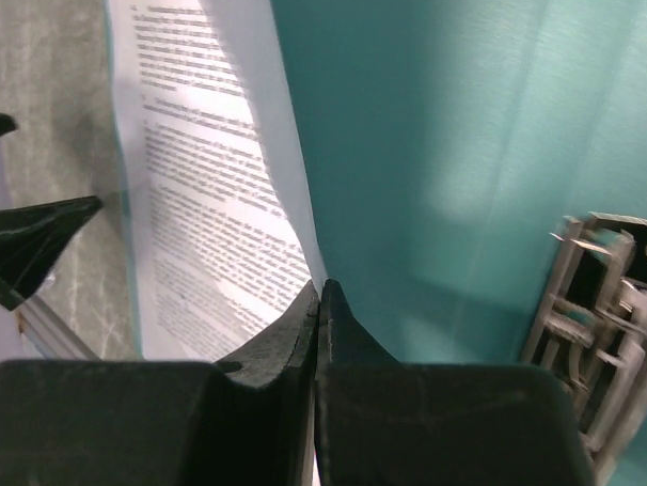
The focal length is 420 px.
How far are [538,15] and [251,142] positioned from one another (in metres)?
0.120

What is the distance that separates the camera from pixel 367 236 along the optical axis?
15.9cm

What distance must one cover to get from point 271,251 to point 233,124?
60 mm

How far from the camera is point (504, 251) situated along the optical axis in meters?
0.127

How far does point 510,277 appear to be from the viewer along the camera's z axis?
128mm

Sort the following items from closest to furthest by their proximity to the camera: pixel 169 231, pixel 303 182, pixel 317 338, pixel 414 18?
pixel 317 338 → pixel 414 18 → pixel 303 182 → pixel 169 231

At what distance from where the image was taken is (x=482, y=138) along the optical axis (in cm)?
12.3

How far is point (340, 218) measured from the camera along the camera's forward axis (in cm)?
16.6

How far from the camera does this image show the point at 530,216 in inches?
4.72

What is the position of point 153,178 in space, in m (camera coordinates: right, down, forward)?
(-0.100, -0.038, 0.249)

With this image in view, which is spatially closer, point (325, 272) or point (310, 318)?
point (310, 318)

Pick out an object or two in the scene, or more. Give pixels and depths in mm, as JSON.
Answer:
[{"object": "flat teal-green folder", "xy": [436, 146], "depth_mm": 133}]

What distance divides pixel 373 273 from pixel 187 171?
121 mm

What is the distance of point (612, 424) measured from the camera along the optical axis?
4.71 inches

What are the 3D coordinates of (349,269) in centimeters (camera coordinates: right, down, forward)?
(1.1, 1.1, 17.0)

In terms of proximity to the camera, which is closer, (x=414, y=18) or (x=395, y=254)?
(x=414, y=18)

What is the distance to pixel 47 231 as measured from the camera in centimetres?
25.8

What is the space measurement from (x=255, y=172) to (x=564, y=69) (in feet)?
0.415
